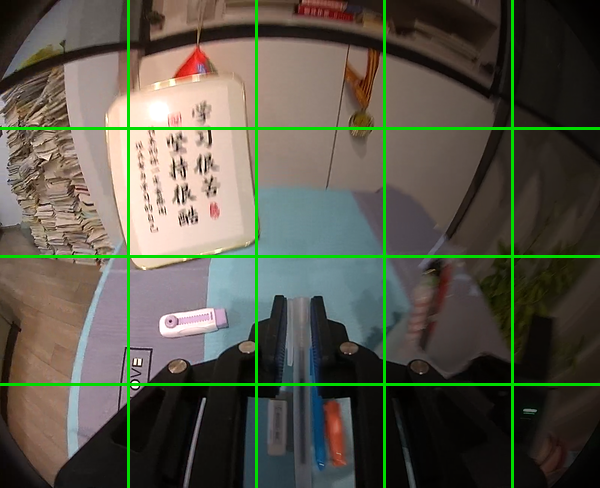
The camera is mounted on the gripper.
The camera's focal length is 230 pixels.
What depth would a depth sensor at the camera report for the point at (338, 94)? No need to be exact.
459 mm
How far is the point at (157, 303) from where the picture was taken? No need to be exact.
231 mm
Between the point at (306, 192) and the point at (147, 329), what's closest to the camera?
the point at (147, 329)
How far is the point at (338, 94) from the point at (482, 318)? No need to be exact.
543 mm
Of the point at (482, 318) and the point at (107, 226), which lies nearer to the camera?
the point at (482, 318)
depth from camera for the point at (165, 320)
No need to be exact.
203 mm
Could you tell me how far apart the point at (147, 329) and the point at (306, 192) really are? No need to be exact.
353 mm
